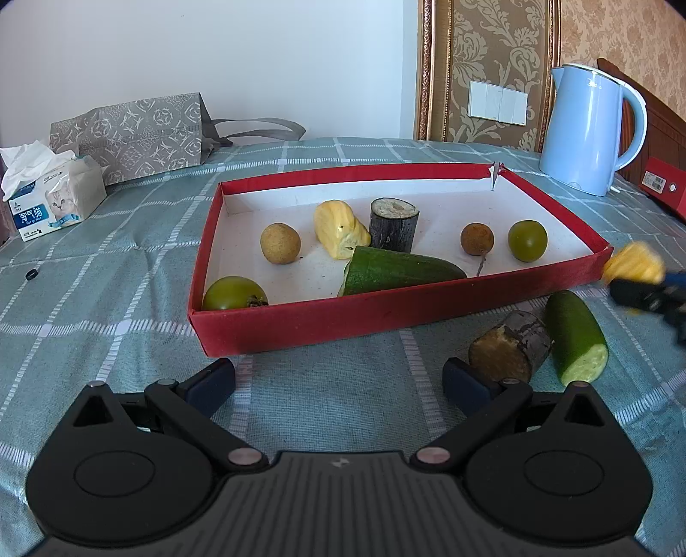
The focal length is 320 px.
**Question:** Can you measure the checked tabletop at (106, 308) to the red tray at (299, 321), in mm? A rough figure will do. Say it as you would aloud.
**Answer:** One hundred fifty-six millimetres

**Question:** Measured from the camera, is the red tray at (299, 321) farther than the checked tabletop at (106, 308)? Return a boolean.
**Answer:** False

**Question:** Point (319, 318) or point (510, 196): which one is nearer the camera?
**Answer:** Point (319, 318)

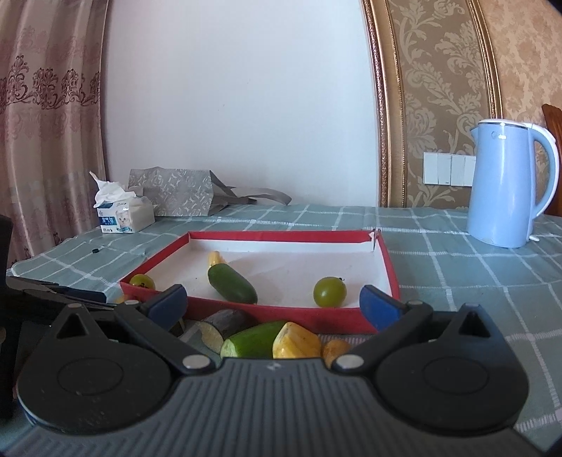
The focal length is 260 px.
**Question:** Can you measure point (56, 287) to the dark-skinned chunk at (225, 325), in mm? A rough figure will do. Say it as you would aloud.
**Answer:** One hundred ninety-five millimetres

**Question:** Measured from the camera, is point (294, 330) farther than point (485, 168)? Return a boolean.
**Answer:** False

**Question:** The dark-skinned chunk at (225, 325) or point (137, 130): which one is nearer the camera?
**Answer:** The dark-skinned chunk at (225, 325)

